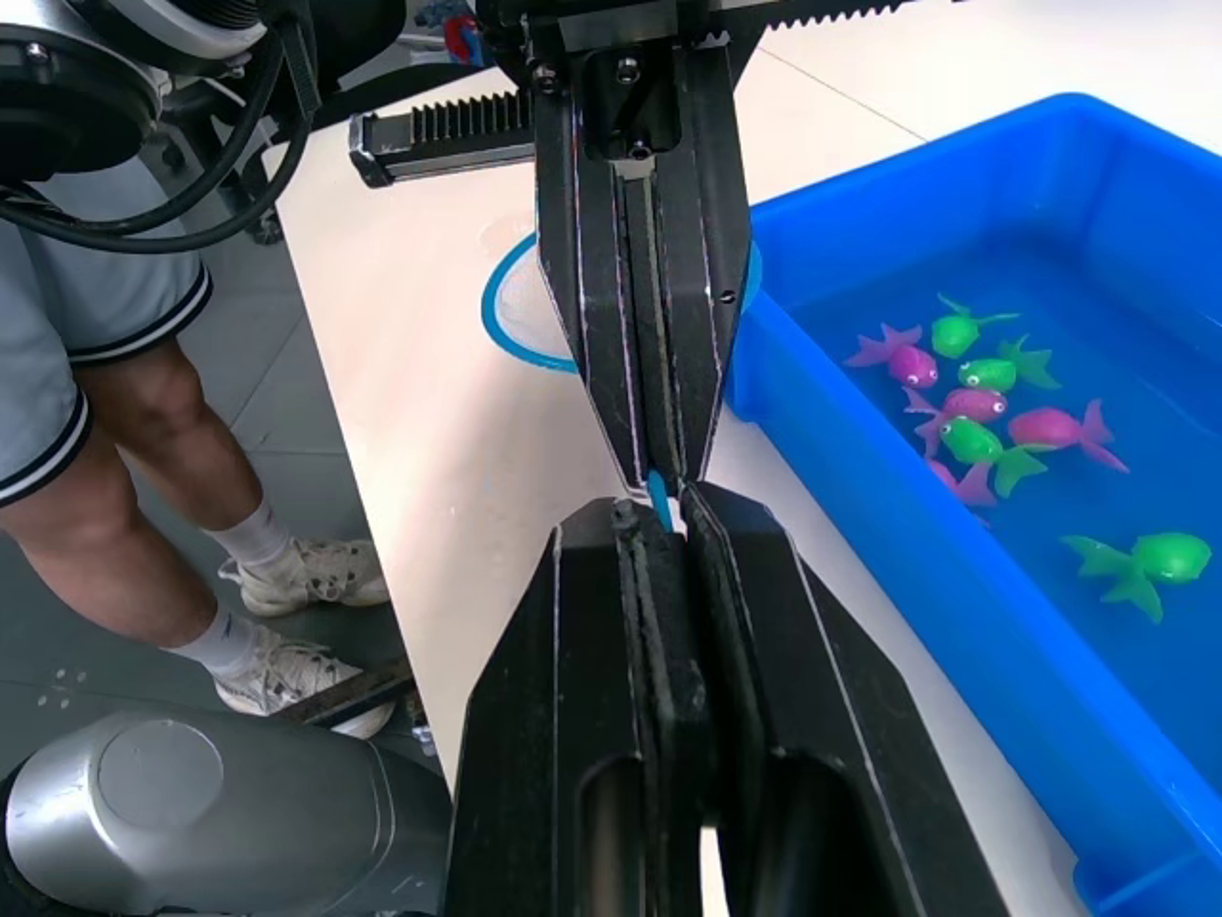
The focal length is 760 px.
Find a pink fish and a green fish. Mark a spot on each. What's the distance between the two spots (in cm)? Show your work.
Pink fish: pixel (909, 363), depth ≈ 31.2 cm
Green fish: pixel (1173, 558), depth ≈ 23.8 cm
Difference in the image plane ≈ 9.0 cm
Depth difference = 31.2 - 23.8 = 7.4 cm
Distance = √(difference in the image plane² + depth difference²) = √(9.0² + 7.4²) = 11.7 cm
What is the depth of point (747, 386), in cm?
30.7
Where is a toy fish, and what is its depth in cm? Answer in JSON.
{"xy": [1016, 363], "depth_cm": 31.1}
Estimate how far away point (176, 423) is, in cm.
86.1
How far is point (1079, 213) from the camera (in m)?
0.345
